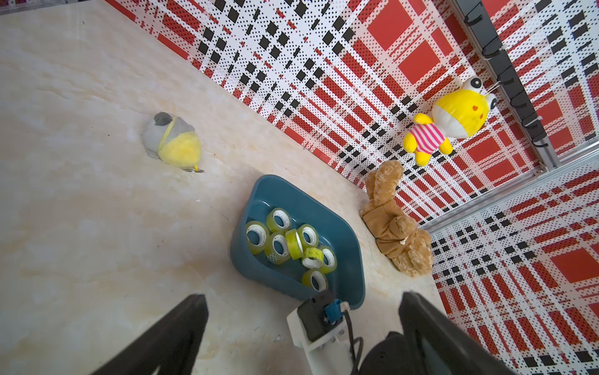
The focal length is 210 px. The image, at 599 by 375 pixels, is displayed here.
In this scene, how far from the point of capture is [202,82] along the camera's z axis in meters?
0.487

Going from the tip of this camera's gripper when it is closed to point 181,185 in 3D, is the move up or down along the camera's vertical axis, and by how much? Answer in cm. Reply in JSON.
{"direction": "up", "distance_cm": 5.0}

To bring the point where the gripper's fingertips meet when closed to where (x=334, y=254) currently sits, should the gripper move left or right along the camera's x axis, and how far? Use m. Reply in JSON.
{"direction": "right", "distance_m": 0.067}

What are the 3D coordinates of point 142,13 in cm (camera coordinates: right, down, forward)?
(-35.3, -35.3, 46.4)

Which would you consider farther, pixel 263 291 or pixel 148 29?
pixel 148 29

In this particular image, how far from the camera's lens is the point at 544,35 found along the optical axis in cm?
45.7

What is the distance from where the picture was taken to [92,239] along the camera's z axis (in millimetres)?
225

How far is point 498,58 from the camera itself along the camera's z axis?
45.1 cm

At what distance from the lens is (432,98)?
0.570m

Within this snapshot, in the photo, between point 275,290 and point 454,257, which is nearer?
point 275,290

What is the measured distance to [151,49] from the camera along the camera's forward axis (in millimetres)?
439

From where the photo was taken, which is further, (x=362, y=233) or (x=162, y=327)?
(x=362, y=233)

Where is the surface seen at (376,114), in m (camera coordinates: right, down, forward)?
(0.214, -0.190, 0.611)

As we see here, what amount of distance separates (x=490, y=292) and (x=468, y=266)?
9.0 cm

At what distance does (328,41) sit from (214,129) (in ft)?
1.058

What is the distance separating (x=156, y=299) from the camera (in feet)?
0.764

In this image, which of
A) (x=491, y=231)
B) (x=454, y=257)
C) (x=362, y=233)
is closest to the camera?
(x=362, y=233)

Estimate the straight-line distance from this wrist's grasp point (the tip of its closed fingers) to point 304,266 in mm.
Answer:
309

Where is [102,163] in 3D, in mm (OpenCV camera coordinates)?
(-256, -26, 268)

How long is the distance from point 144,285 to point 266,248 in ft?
0.542

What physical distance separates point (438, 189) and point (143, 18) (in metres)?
0.988

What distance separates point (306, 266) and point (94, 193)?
1.044 ft

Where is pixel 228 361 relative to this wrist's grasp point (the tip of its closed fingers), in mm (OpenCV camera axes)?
(-87, 142, 150)

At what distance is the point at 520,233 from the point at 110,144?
1.058m

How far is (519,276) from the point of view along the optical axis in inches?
25.05

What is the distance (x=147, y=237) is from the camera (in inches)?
10.16

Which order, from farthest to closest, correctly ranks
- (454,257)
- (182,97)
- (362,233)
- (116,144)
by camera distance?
(454,257), (362,233), (182,97), (116,144)
